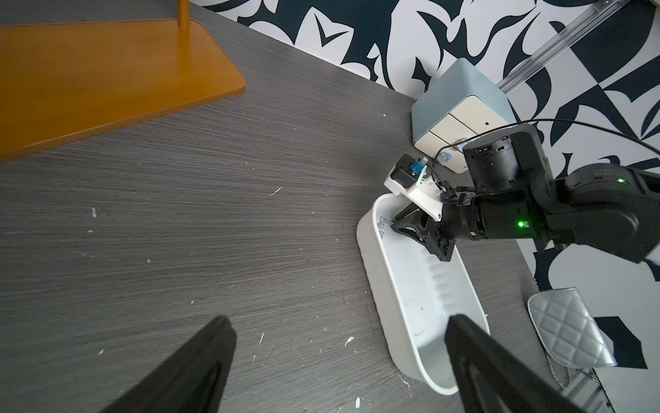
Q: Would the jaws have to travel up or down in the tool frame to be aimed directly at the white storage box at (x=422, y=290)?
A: Down
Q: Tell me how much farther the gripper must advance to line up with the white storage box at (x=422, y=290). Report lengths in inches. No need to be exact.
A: About 9 inches
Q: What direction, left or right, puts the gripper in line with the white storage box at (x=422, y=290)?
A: Right
